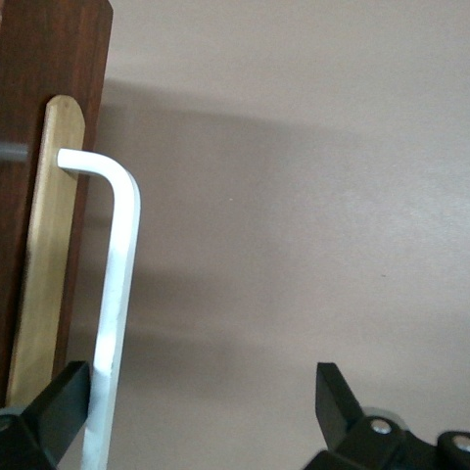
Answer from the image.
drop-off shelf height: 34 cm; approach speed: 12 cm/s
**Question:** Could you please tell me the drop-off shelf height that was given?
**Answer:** 34 cm

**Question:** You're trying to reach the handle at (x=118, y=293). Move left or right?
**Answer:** left

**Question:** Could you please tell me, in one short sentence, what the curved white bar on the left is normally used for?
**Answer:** It looks like a handle, which is normally used for pulling or pushing something open or closed.

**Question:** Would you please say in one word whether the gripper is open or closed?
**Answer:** Open

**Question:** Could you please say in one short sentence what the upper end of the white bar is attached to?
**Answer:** The upper end of the white bar is attached to the light wooden strip.

